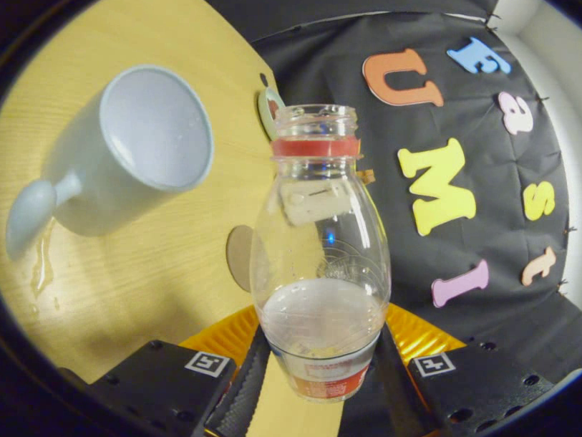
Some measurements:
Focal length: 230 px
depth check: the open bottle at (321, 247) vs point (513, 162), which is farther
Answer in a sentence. Comparing how far the open bottle at (321, 247) and point (513, 162) are from the camera, the farther is point (513, 162).
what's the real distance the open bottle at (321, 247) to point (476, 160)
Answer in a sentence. A straight line from the open bottle at (321, 247) to point (476, 160) would be 38.9 in long.
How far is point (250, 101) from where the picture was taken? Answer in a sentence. From the viewpoint of this photo, point (250, 101) is 19.6 in away.
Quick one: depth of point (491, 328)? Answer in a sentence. As far as I can tell, point (491, 328) is 27.9 in from the camera.
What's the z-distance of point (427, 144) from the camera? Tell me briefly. The depth of point (427, 144) is 28.5 in.
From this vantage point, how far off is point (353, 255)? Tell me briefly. The photo places point (353, 255) at a depth of 3.3 in.
